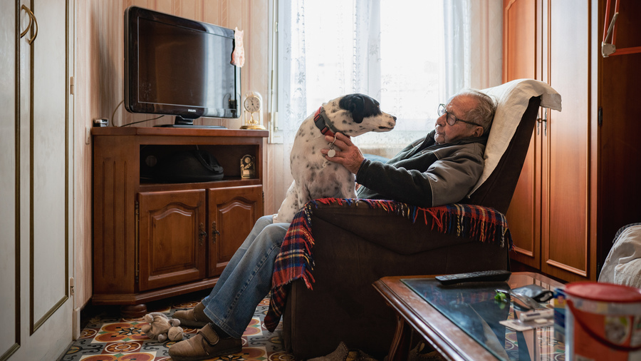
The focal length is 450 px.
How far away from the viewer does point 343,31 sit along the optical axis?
315 centimetres

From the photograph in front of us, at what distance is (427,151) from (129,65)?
156 cm

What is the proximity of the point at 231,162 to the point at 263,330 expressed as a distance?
1.18m

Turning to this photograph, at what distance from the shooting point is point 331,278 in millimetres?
1493

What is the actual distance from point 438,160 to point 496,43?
7.40ft

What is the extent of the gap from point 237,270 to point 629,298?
125cm

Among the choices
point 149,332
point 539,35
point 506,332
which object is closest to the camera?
point 506,332

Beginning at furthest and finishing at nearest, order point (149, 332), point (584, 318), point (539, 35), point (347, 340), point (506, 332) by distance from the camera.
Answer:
1. point (539, 35)
2. point (149, 332)
3. point (347, 340)
4. point (506, 332)
5. point (584, 318)

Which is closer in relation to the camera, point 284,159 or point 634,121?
point 634,121

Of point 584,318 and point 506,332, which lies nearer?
point 584,318

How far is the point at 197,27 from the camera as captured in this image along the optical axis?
255cm

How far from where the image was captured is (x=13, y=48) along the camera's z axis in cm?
127

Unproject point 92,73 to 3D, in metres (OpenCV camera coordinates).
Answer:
(-1.13, -0.53, 2.22)

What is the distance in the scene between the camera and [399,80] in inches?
128

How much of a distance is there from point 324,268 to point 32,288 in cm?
93

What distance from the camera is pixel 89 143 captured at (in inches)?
82.7

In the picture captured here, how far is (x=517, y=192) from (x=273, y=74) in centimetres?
187

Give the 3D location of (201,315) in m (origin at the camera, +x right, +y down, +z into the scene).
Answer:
(-0.50, 0.56, 1.88)

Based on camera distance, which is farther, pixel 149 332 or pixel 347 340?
pixel 149 332

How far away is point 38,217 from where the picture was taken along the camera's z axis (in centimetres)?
146

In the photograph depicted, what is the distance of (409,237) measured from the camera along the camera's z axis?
1.49m

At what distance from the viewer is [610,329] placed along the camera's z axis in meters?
0.53

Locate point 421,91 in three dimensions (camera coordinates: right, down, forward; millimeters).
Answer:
(741, -652, 3297)
